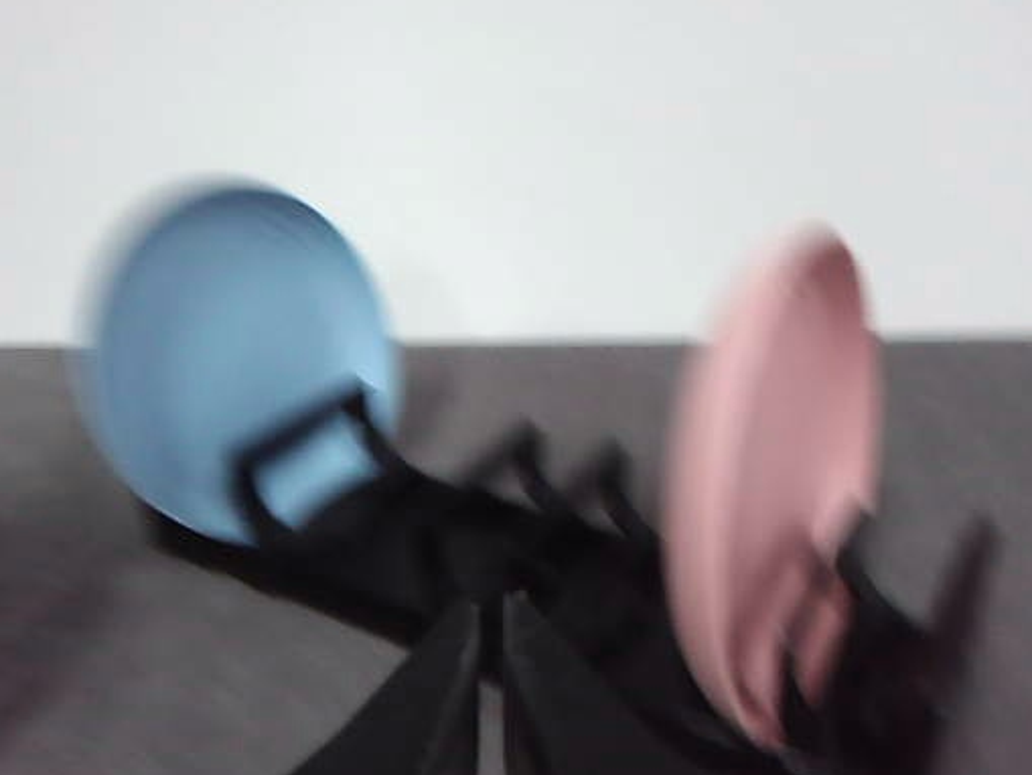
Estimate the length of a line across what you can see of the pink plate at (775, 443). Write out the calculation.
Real size ≈ 17.7 cm
Edges: (744, 730), (797, 230)
Size in pixels = sqrt((797 - 744)^2 + (730 - 230)^2) = 503 px
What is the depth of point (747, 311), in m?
0.30
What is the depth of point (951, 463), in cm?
56.6
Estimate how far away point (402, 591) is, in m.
0.47
